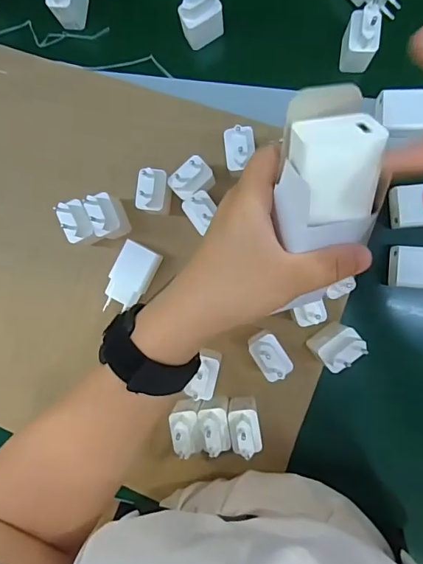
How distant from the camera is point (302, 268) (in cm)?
23.0

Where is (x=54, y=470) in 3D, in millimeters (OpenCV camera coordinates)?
(-96, 115, 265)

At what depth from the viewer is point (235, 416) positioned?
405 mm

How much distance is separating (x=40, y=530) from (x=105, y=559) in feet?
0.246

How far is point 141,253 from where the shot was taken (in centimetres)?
43.5

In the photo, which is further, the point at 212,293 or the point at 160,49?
the point at 160,49

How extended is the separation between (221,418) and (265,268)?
0.226 meters

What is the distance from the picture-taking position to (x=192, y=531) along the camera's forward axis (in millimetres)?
257

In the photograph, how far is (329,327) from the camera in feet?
1.460

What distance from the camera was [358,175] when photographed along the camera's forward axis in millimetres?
204

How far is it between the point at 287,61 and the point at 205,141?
209 millimetres

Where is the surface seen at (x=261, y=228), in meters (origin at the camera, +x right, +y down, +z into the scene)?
(0.026, -0.028, 0.229)

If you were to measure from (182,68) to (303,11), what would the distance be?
178 millimetres

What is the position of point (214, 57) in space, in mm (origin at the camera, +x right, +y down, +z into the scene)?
(3, -288, 547)

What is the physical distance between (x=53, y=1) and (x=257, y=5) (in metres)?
0.261

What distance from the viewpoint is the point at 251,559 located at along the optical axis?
8.91 inches

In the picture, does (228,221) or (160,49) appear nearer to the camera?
(228,221)

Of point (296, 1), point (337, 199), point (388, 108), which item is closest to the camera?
point (337, 199)

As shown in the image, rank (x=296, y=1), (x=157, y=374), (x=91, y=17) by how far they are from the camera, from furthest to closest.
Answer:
(x=296, y=1)
(x=91, y=17)
(x=157, y=374)

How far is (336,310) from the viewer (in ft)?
1.453

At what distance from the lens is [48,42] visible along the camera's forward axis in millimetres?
471

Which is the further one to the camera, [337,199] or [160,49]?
[160,49]

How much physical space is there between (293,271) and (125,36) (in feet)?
1.479
